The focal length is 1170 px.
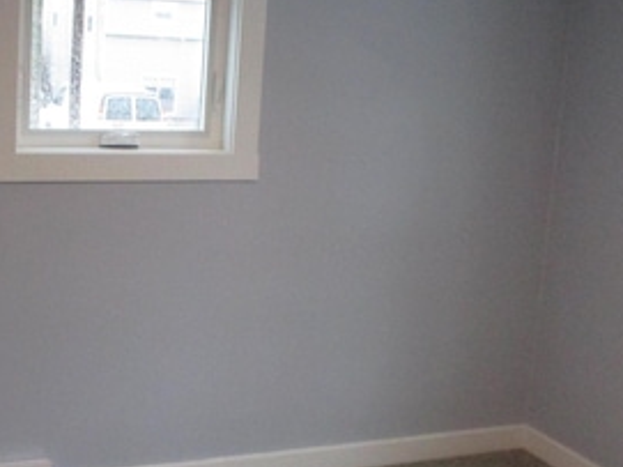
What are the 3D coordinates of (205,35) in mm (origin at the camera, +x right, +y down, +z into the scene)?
(-351, -652, 3877)

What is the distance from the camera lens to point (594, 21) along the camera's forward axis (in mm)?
4215

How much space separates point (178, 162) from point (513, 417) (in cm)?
173

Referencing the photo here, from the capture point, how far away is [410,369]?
4335 millimetres

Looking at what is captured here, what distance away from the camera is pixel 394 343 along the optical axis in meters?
4.28

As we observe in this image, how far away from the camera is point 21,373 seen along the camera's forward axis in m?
3.68

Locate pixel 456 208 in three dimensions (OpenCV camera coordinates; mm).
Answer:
(520, -90, 4293)

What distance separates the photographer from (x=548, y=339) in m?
4.49

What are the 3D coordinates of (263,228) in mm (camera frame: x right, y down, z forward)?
(-165, -15, 3970)

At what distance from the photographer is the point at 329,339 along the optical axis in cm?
416

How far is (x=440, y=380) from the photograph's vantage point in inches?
173

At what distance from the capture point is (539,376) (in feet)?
14.9

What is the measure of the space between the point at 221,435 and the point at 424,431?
82 centimetres

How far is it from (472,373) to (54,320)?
163 cm

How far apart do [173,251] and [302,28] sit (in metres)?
0.85

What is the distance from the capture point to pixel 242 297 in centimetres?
398

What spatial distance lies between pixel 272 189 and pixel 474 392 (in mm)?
1178

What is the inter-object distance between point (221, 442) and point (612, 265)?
1491 millimetres
